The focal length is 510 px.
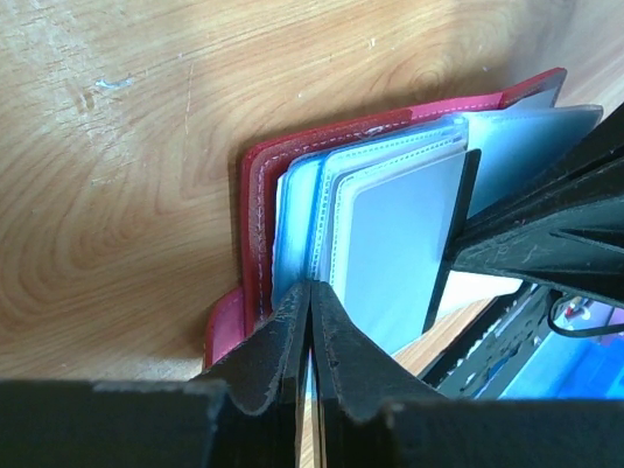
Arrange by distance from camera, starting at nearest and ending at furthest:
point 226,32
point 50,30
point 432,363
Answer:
point 50,30
point 226,32
point 432,363

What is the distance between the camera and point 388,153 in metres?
0.14

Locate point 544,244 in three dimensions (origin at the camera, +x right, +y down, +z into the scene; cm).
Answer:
(8.1, 0.4, 17.7)

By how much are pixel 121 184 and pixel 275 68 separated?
4.4 cm

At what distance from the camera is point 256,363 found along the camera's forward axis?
0.09 metres

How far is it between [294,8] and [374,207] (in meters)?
0.06

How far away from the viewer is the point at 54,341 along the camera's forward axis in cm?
10.5

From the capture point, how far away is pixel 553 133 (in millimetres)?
184

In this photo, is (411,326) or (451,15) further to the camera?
(411,326)

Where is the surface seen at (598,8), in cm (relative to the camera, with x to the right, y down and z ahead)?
(14.0, -11.0, 24.3)

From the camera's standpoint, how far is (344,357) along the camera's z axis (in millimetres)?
88

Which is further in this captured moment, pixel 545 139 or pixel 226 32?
pixel 545 139

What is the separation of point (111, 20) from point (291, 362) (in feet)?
0.22

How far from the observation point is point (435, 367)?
31.2 cm

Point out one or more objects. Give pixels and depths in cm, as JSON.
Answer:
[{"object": "grey-blue plastic sleeves", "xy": [300, 209], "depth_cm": 12.7}]

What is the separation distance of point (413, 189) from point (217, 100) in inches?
2.66

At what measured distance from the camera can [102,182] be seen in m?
0.10

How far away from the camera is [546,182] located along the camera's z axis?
172 millimetres
